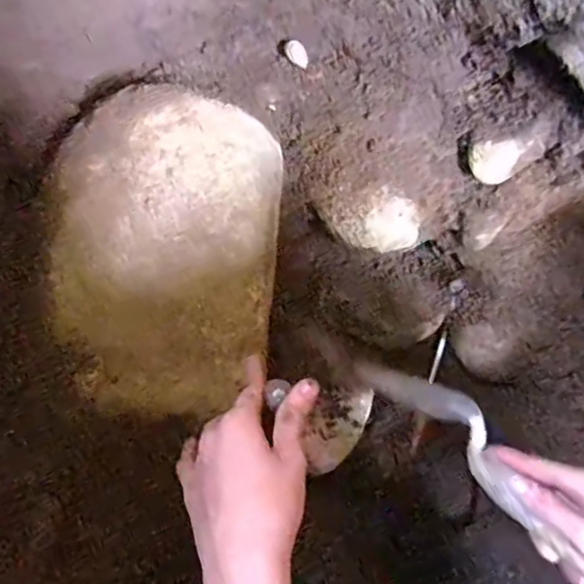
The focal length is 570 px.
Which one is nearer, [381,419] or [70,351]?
[70,351]

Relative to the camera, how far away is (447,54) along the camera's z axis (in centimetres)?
57.9

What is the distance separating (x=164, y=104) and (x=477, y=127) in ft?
1.030

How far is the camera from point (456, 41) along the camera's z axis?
0.569 meters

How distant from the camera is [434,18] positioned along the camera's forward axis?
0.559 metres

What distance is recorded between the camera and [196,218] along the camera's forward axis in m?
0.479

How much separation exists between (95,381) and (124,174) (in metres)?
0.195

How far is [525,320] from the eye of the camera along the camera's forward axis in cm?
65.5

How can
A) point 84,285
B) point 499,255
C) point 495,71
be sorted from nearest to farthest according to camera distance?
point 84,285 → point 495,71 → point 499,255

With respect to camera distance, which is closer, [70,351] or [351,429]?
[70,351]

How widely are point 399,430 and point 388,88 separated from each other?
0.386m

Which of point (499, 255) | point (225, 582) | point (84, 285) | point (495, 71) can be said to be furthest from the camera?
point (499, 255)

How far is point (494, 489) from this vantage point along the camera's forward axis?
1.584 feet

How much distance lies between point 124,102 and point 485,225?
0.388 metres

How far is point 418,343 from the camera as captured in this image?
680mm

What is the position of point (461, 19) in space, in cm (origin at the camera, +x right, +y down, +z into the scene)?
(16.3, -26.2, 54.9)

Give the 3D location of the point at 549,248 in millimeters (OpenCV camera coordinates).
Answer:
(299, -50, 664)

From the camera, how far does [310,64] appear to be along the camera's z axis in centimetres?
62.1

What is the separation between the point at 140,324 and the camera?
1.637 feet

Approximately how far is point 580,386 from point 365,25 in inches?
18.30

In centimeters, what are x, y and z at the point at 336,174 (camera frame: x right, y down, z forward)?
(4.6, -12.3, 59.8)

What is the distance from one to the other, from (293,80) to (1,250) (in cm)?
34.2
